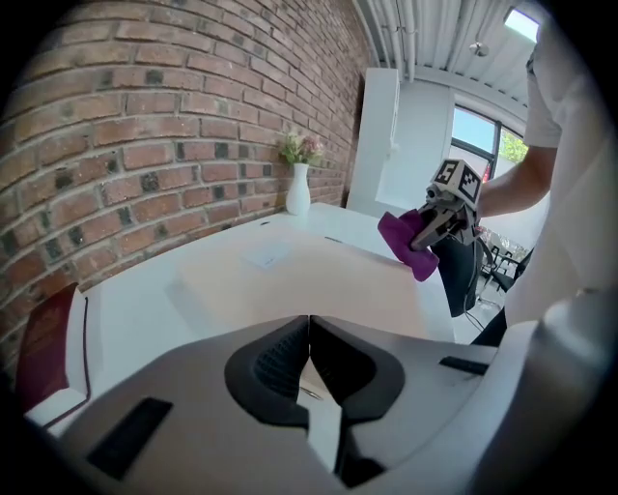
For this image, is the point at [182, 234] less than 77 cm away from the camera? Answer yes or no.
yes

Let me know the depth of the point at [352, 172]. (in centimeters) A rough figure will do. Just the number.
119

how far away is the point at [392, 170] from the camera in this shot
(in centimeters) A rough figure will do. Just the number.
196

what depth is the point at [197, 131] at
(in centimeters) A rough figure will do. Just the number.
25

